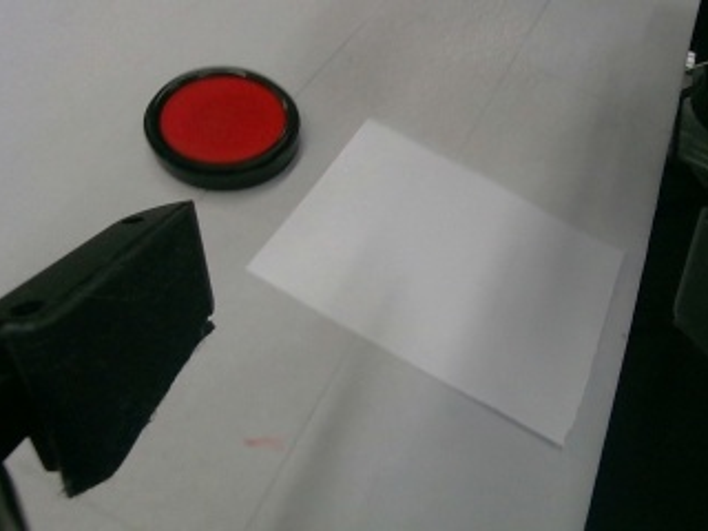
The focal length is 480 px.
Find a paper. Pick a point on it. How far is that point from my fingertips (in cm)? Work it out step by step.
Where the fingertips would meet: at (432, 245), depth: about 10.8 cm
Paper: at (412, 248), depth: about 22.1 cm
Forward = object depth - fingertip depth = 22.1 - 10.8 = 11.3 cm
Right of the fingertips: about -0.4 cm
Down from the fingertips: about -0.3 cm
Total distance = sqrt(forward^2 + right^2 + down^2) = sqrt(11.3^2 + (-0.4)^2 + (-0.3)^2) = 11.3 cm
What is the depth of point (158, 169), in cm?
21.8
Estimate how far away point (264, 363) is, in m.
0.184
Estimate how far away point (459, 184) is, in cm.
24.4
